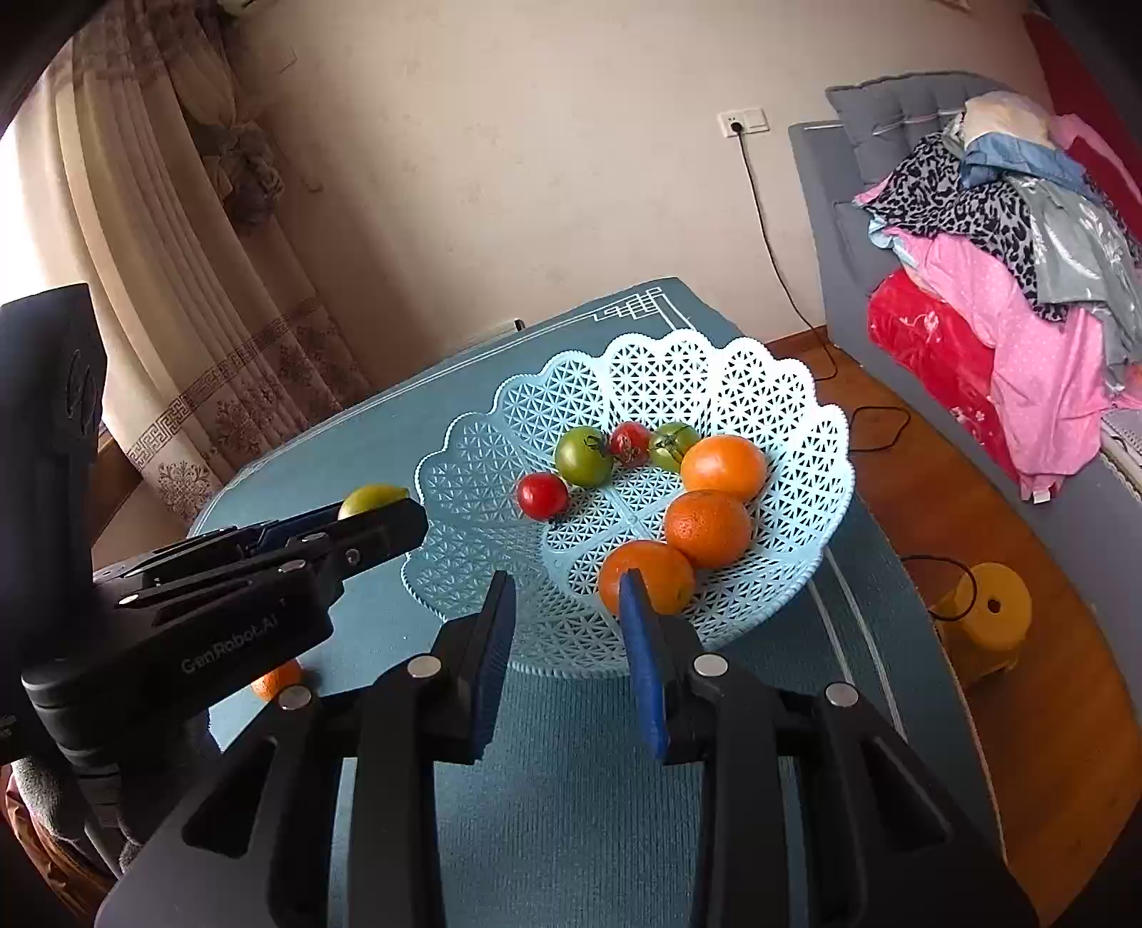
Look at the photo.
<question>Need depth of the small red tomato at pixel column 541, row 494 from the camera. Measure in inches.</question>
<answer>About 9.3 inches</answer>
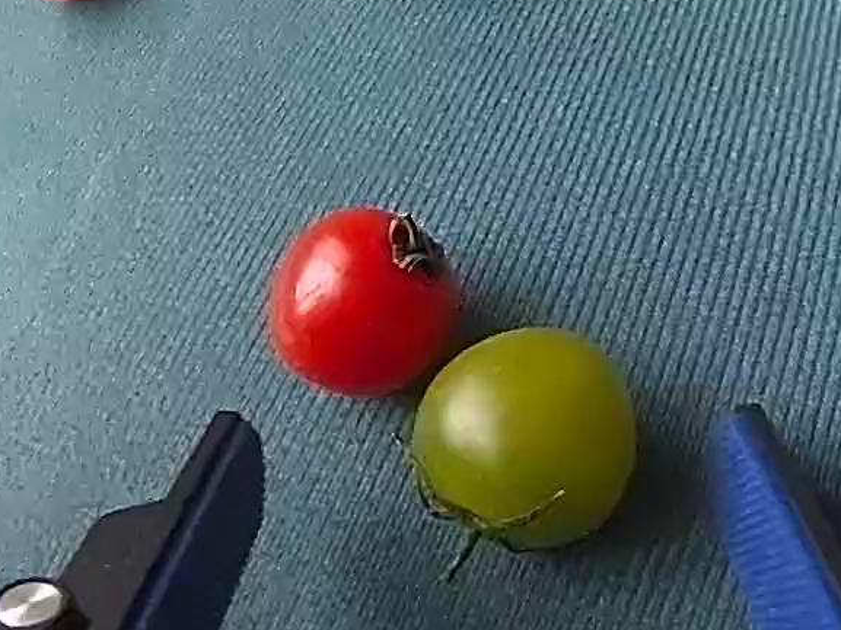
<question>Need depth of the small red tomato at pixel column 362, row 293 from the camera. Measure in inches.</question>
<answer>About 5.0 inches</answer>
